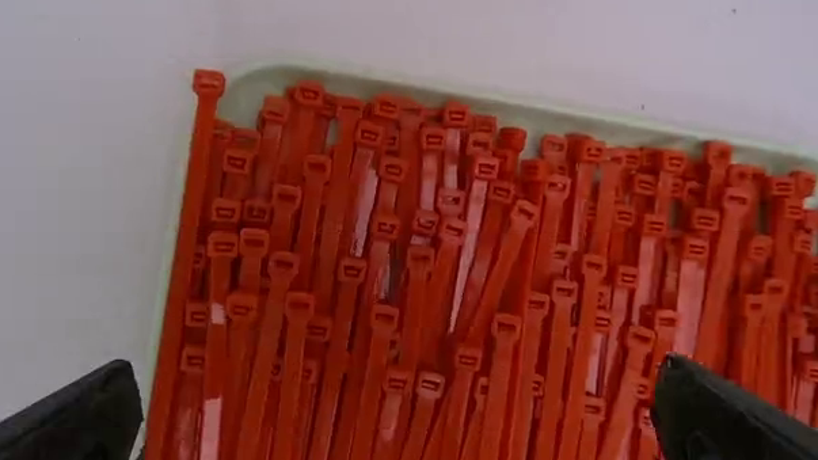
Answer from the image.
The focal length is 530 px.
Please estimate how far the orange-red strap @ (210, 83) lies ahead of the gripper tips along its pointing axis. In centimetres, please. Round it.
10 cm.
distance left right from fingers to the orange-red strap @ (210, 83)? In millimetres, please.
61 mm to the left.
